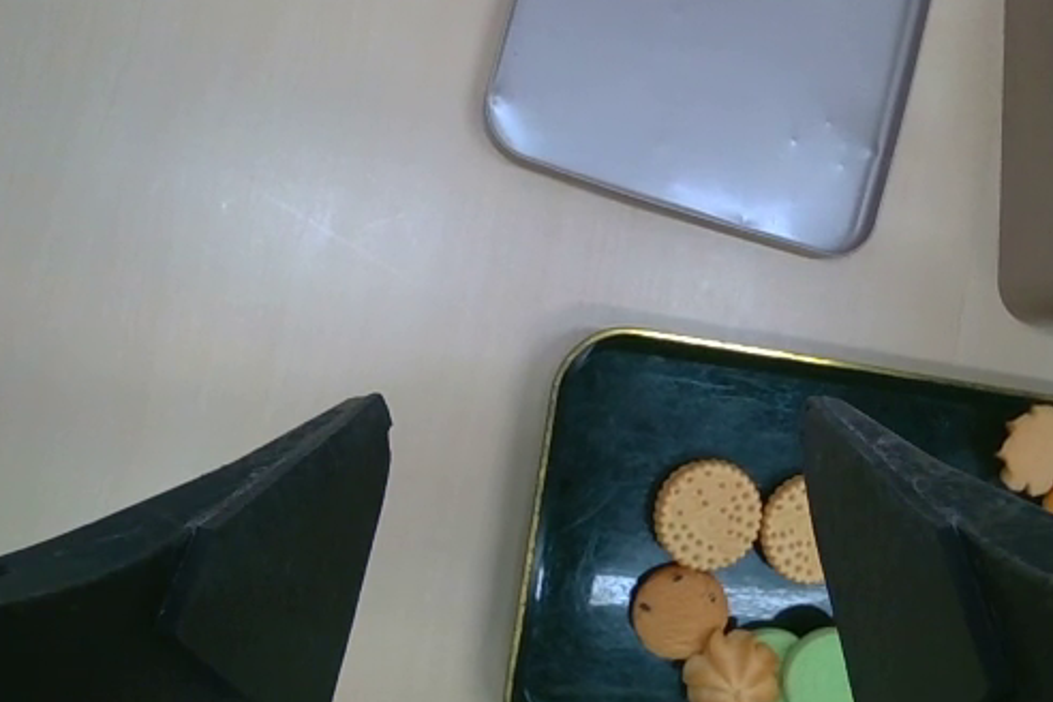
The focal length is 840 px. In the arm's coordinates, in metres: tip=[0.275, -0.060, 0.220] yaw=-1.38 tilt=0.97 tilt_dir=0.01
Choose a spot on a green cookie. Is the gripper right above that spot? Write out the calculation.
Green cookie: pixel (818, 690)
Spot straight below the gripper: (491, 387)
Gap right in the picture ≈ 0.139 m
Gap up in the picture ≈ -0.134 m
Picture right, in the arm's axes = (cos(yaw), sin(yaw)) = (cos(-1.38), sin(-1.38)) = (0.190, -0.982)
Picture up, in the arm's axes = (-sin(yaw), cos(yaw)) = (0.982, 0.190)
Move = gap right × picture right + gap up × picture up = 0.139 × (0.190, -0.982) + (-0.134) × (0.982, 0.190) = (-0.105, -0.162) m
Target = tip + move = (0.275, -0.060) + (-0.105, -0.162) = (0.170, -0.222) m
Length of the move = √((-0.105)² + (-0.162)²) = 0.193 m
Lined up (within 0.02 m)? 0.193 ≥ 0.02, so no
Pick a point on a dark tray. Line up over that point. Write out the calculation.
Dark tray: pixel (647, 401)
Spot straight below the gripper: (491, 387)
Gap right in the picture ≈ 0.067 m
Gap up in the picture ≈ -0.007 m
Picture right, in the arm's axes = (cos(yaw), sin(yaw)) = (cos(-1.38), sin(-1.38)) = (0.190, -0.982)
Picture up, in the arm's axes = (-sin(yaw), cos(yaw)) = (0.982, 0.190)
Move = gap right × picture right + gap up × picture up = 0.067 × (0.190, -0.982) + (-0.007) × (0.982, 0.190) = (0.006, -0.067) m
Target = tip + move = (0.275, -0.060) + (0.006, -0.067) = (0.281, -0.127) m
Length of the move = √(0.006² + (-0.067)²) = 0.067 m
Lined up before moving (within 0.02 m)? 0.067 ≥ 0.02, so no
